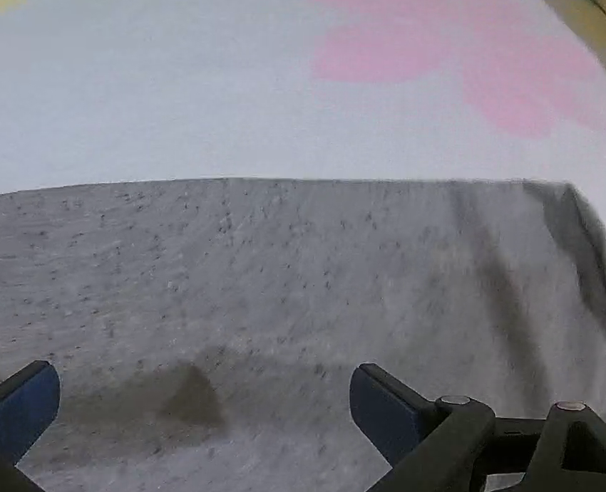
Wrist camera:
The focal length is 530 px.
estimated depth of the spot at column 413, row 279: 27.7cm
further back: the spot at column 207, row 163 or the spot at column 152, row 275: the spot at column 207, row 163
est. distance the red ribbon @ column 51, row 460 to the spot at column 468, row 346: red ribbon not visible
the flowered sheet @ column 212, row 95 camera depth: 33.0cm
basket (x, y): not in the image
